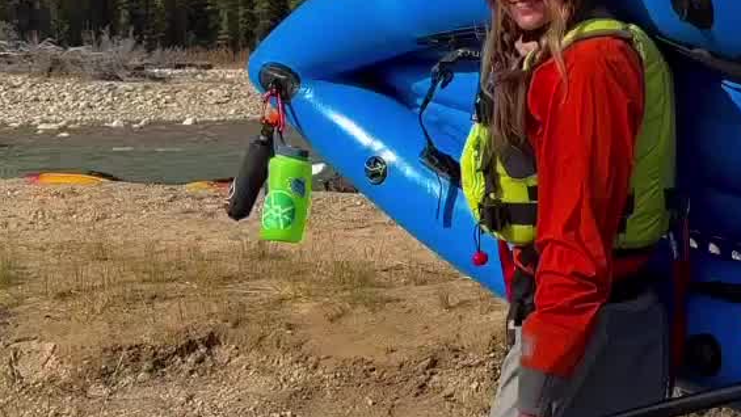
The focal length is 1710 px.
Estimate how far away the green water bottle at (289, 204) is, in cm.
705.9
